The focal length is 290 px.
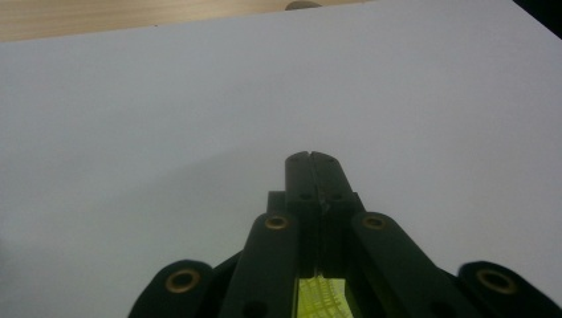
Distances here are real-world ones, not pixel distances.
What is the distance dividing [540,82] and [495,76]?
0.046 m

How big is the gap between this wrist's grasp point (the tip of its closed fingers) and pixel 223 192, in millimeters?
67

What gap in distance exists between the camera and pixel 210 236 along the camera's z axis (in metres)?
0.151

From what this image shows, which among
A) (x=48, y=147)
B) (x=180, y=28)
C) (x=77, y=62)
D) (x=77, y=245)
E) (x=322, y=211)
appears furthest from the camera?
(x=180, y=28)

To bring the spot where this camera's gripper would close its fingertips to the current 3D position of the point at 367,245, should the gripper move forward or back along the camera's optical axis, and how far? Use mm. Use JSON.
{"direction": "back", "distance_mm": 48}

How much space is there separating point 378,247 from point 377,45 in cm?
24.1

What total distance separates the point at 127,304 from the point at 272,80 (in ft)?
0.541

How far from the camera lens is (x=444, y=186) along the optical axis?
191 mm

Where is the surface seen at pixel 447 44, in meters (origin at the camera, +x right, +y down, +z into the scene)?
(0.163, -0.113, 0.280)

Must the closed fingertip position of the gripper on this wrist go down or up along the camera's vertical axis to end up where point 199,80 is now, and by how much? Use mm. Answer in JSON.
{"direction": "up", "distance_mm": 64}

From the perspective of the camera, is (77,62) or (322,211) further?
(77,62)

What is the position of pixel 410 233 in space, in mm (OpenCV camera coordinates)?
(76, 44, 169)

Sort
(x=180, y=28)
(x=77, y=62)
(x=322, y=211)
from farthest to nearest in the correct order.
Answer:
(x=180, y=28), (x=77, y=62), (x=322, y=211)

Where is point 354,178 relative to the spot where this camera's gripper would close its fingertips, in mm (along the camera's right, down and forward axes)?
(37, 5, 70)

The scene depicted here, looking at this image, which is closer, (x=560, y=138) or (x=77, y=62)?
(x=77, y=62)

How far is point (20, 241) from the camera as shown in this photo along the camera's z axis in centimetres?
13.6

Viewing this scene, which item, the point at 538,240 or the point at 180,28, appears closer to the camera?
the point at 538,240

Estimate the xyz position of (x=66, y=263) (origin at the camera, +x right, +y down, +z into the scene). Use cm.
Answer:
(-10.1, 4.9, 13.4)

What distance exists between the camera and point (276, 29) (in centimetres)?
24.8

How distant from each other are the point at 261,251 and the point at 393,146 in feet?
0.539

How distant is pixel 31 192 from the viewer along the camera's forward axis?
0.148 meters

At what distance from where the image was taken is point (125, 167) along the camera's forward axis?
0.163 metres

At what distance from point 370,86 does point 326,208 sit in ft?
0.578

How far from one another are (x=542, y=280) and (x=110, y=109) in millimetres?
280

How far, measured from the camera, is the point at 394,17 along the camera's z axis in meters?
0.289

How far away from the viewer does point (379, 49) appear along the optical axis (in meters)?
0.258

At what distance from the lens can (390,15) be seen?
290 millimetres
